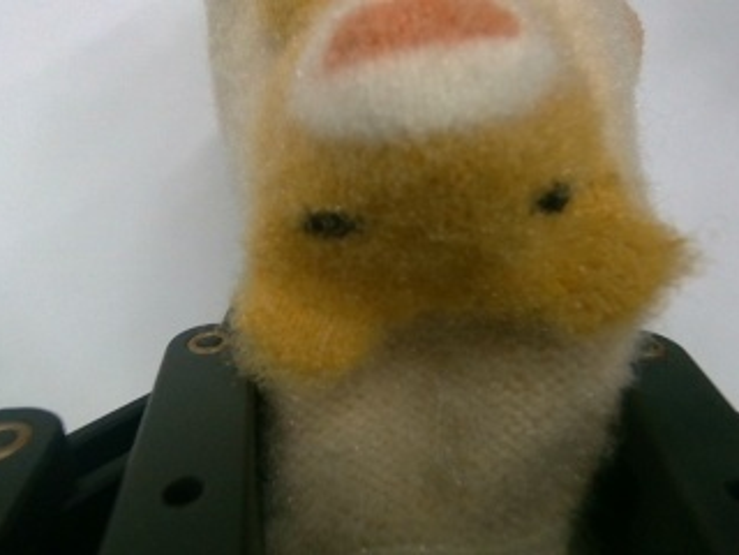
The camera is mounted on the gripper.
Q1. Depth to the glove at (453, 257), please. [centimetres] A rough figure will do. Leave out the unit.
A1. 6

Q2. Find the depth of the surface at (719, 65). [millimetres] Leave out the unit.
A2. 215

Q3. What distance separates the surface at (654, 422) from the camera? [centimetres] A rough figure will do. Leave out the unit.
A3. 6

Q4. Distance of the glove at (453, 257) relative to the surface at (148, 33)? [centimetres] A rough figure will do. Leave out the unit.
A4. 20

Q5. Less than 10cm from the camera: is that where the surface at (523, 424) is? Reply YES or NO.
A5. YES.

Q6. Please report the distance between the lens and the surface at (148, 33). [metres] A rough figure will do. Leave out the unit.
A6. 0.20

